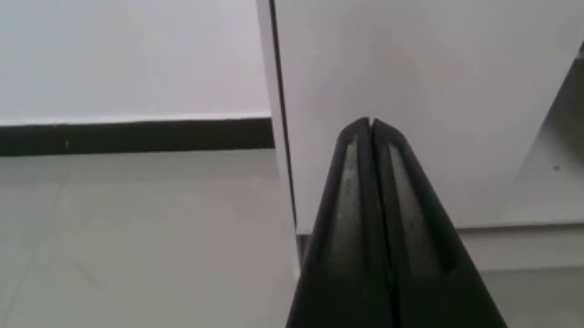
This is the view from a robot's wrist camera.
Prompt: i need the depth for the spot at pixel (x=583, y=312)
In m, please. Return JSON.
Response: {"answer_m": 0.544}

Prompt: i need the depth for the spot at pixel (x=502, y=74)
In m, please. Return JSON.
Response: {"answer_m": 0.315}

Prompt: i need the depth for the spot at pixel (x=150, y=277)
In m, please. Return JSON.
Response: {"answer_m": 0.604}

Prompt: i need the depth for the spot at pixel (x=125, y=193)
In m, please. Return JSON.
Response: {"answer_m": 0.677}

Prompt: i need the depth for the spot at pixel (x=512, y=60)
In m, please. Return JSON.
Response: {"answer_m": 0.306}

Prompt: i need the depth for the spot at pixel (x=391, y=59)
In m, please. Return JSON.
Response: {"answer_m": 0.306}

